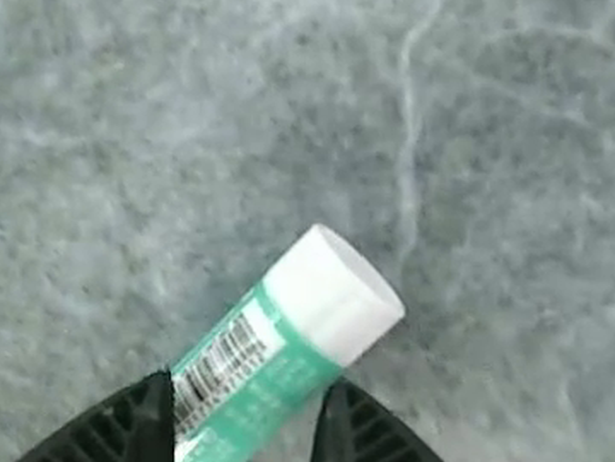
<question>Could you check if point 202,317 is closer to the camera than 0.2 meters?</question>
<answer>Yes.</answer>
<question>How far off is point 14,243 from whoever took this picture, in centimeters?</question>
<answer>Around 14.3 centimeters.</answer>
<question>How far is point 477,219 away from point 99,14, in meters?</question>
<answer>Around 0.074 meters.</answer>
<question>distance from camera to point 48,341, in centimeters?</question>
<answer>Around 14.5 centimeters.</answer>
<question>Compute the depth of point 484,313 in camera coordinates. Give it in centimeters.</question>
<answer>Around 13.7 centimeters.</answer>
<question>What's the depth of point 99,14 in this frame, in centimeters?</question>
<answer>Around 13.4 centimeters.</answer>
